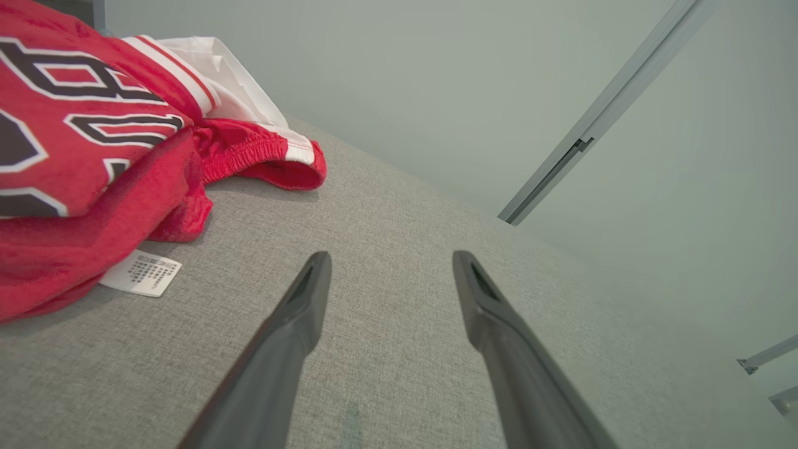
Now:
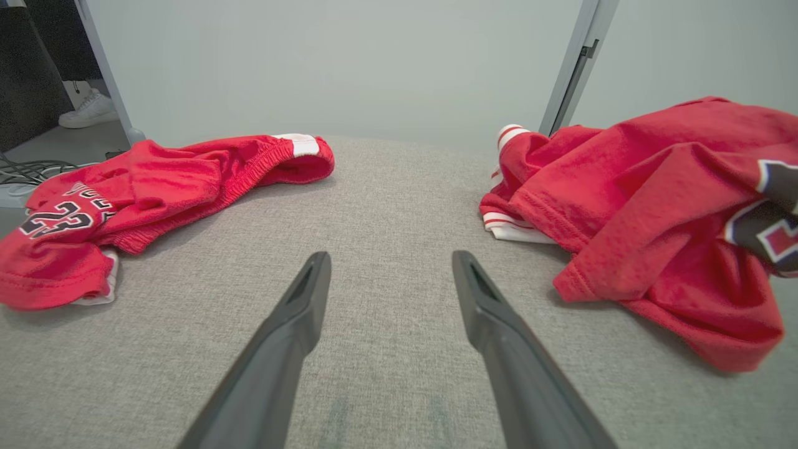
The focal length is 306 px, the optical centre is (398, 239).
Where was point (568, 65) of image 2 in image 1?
[559, 152]
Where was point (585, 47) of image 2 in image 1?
[580, 140]
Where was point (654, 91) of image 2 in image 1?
[620, 200]
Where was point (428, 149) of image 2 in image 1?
[419, 189]
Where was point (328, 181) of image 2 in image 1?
[313, 195]
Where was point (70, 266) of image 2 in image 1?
out of view
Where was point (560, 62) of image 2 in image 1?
[555, 144]
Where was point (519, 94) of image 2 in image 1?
[510, 157]
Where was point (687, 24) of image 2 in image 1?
[667, 156]
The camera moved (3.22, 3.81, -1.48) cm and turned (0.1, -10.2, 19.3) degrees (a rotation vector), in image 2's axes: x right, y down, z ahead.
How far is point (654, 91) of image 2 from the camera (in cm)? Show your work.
Match in image 1: (620, 200)
Lens distortion: too large to triangulate
Depth ≈ 63.0 cm
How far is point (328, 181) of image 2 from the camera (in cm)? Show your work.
Match in image 1: (313, 195)
Lens distortion: small
Corrected for the turn = (313, 195) rotated by (-0.1, 10.2, -19.3) degrees = (359, 218)
Shift in y = 218 − 181 = 37 px
Pixels from centre = 218 − 239 = -21 px
Depth = (focal length × move down − pixels from centre × move ahead) ÷ shift = (306 × 3.81 − (-21) × (-1.48)) ÷ 37 = (1165.86 − 31.08) ÷ 37 = 1134.78 ÷ 37 = 30.7 cm
